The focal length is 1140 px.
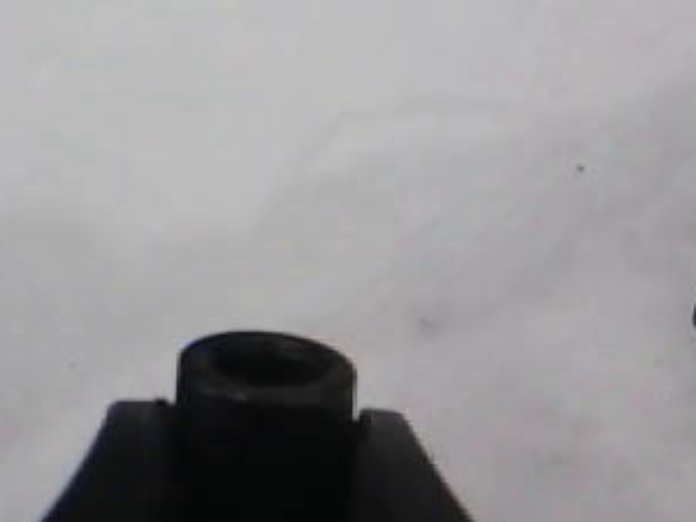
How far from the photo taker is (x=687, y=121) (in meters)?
0.334

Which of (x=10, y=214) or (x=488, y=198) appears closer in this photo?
(x=488, y=198)

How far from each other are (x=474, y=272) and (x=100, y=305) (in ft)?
0.430

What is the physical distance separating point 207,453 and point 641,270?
223 millimetres

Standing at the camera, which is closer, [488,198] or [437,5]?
[488,198]

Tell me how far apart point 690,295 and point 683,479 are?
0.051 meters

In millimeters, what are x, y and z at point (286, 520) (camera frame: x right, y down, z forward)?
(-6, 24, 108)

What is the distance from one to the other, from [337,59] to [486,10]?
0.182 feet

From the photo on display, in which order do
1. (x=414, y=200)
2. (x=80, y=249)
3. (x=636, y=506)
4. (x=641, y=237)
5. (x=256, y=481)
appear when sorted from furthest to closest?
(x=80, y=249) → (x=414, y=200) → (x=641, y=237) → (x=636, y=506) → (x=256, y=481)

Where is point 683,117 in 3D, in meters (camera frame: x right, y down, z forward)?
(0.096, -0.042, 0.336)

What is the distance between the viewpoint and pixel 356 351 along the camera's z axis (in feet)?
1.082

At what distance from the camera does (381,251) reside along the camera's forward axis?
348 millimetres

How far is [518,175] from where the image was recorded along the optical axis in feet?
1.135

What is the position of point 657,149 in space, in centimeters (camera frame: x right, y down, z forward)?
(8.8, -3.2, 33.2)

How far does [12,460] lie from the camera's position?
35.4 cm

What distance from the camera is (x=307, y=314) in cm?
34.4

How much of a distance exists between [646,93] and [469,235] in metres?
0.068

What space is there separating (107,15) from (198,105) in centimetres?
9.3

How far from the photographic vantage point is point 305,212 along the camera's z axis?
0.371 meters

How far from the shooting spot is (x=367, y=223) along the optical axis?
35.7 centimetres

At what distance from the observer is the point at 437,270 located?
336 millimetres

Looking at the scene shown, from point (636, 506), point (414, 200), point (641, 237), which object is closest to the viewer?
point (636, 506)

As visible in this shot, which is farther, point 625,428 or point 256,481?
point 625,428
